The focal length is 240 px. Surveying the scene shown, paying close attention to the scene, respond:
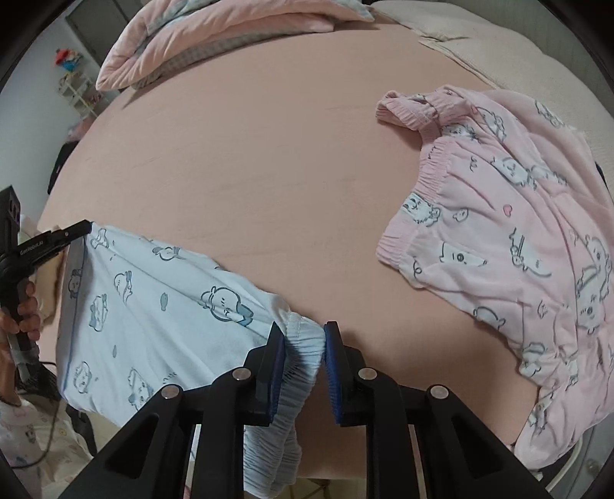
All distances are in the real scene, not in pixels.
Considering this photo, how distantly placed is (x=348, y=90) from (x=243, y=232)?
0.265m

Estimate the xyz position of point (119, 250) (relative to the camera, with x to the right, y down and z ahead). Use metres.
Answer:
(-0.189, -0.017, 0.185)

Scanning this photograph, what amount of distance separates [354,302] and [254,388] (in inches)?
4.42

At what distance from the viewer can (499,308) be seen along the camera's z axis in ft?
0.365

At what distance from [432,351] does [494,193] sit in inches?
5.08

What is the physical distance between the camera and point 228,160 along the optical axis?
25.8 centimetres

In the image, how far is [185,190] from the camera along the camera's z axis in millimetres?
258

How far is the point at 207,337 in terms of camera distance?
138 mm

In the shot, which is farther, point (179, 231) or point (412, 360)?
point (179, 231)

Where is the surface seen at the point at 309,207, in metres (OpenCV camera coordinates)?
(0.004, -0.053, 0.207)

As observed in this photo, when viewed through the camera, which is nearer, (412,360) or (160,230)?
(412,360)

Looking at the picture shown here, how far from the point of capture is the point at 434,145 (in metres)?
0.182

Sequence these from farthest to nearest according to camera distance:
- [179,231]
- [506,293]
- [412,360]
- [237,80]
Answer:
[237,80] > [179,231] > [412,360] > [506,293]

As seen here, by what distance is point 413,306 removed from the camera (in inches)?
6.27

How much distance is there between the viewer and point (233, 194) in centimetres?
23.4

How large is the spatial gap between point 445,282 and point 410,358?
0.059m

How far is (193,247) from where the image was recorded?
0.221 meters
